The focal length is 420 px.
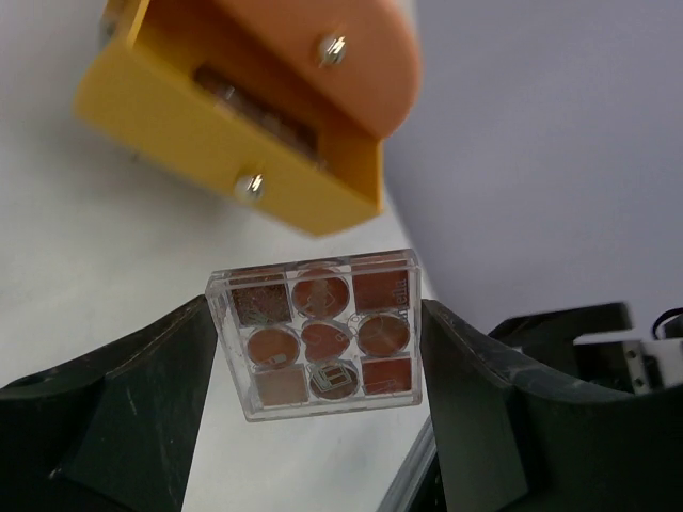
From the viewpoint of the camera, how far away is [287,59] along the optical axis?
29.5 centimetres

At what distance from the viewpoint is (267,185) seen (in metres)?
0.307

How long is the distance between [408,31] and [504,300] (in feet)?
1.882

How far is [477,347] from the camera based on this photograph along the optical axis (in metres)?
0.096

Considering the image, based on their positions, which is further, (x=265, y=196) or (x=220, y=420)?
(x=220, y=420)

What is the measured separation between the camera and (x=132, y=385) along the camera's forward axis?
85 millimetres

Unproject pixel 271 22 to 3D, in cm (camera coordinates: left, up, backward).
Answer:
(4.0, 15.5, -27.2)

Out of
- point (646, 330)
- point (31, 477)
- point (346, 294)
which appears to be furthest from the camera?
point (646, 330)

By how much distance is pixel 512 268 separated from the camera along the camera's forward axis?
0.714 m

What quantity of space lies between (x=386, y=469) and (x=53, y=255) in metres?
0.453

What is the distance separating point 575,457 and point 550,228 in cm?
68.1

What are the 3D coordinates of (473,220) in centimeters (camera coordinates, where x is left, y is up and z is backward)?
(-23.9, 6.8, -71.4)

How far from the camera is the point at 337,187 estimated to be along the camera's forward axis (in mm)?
314

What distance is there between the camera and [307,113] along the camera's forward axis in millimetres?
388

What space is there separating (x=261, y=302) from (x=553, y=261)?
656 mm

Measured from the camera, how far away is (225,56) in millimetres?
339

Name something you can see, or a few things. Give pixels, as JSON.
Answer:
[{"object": "clear square eyeshadow palette", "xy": [317, 336]}]

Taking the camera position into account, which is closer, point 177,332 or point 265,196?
point 177,332
